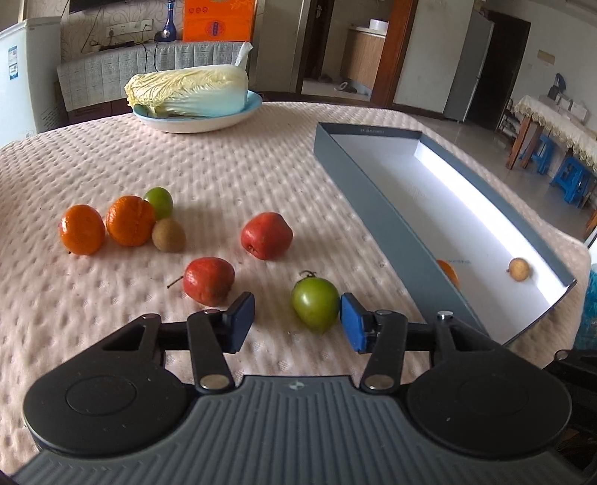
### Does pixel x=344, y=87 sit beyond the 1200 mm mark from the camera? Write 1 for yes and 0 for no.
1

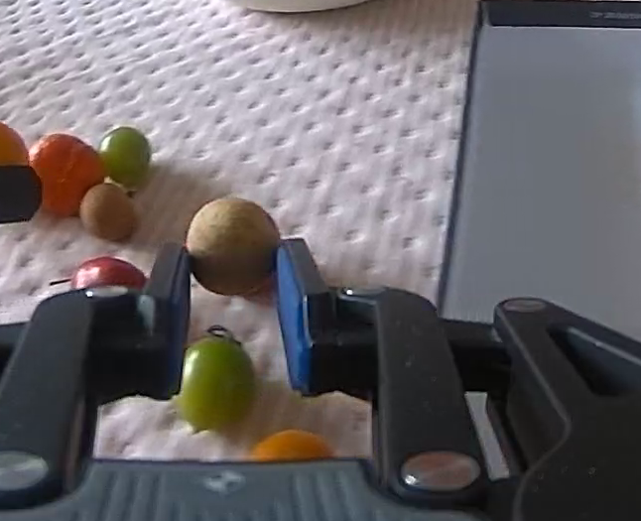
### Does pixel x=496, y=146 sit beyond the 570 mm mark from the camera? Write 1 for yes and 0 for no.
0

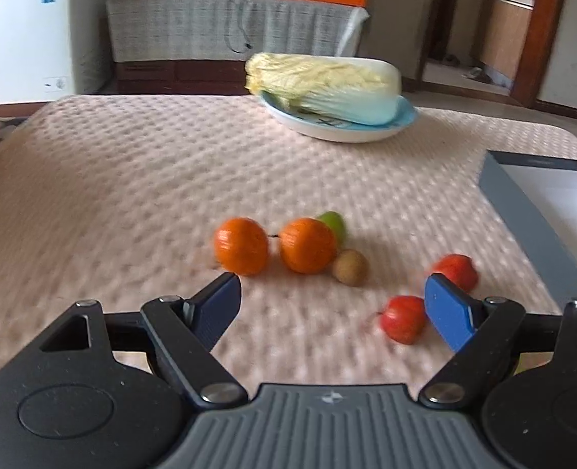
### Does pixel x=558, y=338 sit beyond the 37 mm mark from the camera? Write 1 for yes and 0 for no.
1

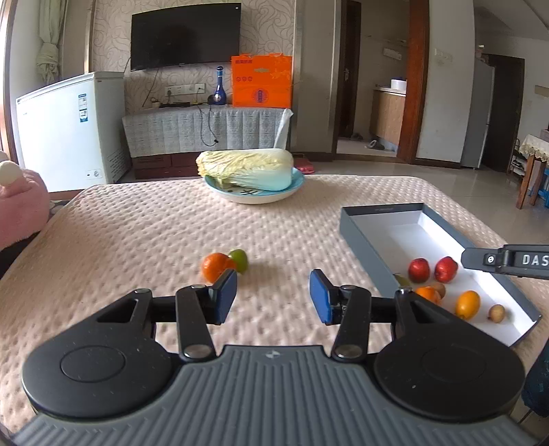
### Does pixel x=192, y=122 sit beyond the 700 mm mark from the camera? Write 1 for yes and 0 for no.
1

